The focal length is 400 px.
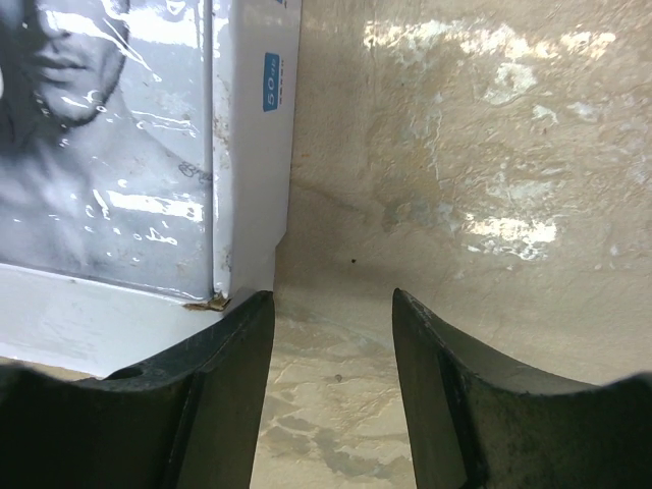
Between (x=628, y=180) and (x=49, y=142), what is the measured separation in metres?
0.182

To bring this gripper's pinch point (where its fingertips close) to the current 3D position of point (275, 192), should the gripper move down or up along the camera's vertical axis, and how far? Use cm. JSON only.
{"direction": "up", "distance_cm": 3.9}

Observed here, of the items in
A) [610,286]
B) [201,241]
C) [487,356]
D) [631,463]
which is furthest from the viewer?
[610,286]

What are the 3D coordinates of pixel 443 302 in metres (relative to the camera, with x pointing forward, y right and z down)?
(0.170, 0.047, 0.022)

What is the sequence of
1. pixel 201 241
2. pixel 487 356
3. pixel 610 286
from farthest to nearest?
pixel 610 286 → pixel 201 241 → pixel 487 356

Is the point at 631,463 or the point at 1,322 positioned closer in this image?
the point at 631,463

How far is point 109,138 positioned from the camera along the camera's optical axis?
101mm

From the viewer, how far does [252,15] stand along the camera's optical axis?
0.305 ft

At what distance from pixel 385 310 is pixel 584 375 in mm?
90

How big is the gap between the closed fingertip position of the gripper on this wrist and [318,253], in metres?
0.029

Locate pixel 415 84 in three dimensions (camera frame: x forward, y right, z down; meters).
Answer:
(0.140, 0.028, -0.059)

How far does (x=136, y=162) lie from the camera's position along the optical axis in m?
0.103

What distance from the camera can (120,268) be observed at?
0.382 ft

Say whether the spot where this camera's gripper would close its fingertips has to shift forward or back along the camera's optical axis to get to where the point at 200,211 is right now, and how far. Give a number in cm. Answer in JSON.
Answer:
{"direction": "back", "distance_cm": 4.5}

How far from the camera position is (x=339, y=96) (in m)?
0.146

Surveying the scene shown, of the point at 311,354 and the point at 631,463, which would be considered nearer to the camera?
the point at 631,463

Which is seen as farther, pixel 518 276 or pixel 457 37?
pixel 518 276

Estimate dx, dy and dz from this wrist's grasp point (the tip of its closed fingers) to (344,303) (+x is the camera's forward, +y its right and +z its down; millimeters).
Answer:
(30, 6, 5)

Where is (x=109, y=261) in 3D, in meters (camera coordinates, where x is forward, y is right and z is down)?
(0.116, -0.065, 0.003)

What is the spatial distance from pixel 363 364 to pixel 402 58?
0.132 metres

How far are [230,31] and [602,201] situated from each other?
13.6cm

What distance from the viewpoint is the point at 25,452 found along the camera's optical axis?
3.6 cm

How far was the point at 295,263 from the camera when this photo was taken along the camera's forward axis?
17.6cm

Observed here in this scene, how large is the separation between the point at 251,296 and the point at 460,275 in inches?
3.37

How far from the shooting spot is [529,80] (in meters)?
0.133

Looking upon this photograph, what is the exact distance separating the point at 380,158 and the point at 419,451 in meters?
0.100

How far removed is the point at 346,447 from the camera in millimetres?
214
